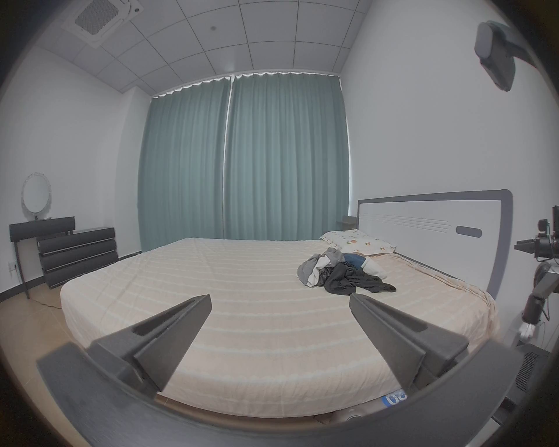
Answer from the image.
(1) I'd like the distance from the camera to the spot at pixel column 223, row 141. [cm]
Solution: about 187.2 cm
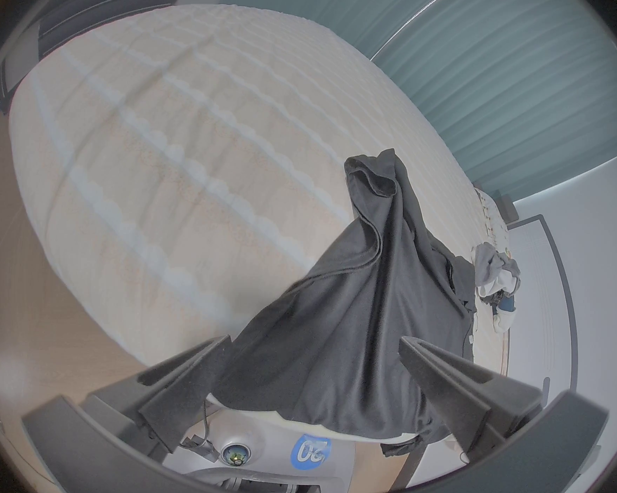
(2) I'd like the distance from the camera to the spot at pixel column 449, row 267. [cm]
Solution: about 31.3 cm
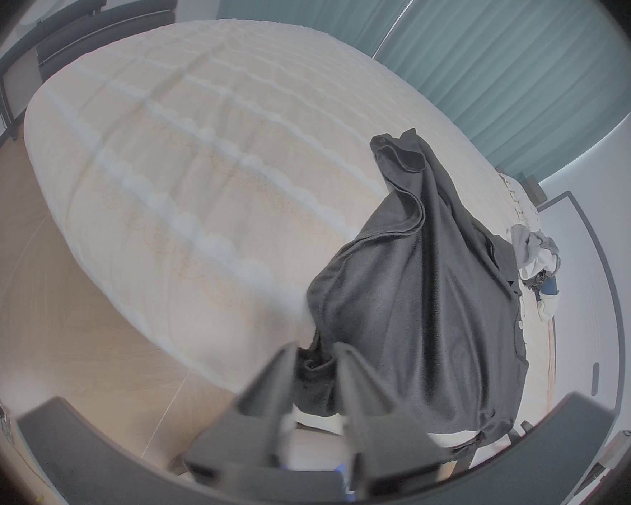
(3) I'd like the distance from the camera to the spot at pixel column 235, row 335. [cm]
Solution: about 10.1 cm
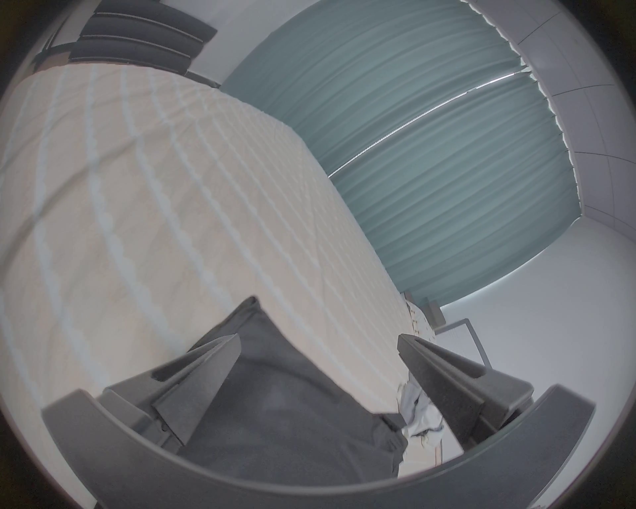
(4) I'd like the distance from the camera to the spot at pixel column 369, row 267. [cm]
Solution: about 84.9 cm
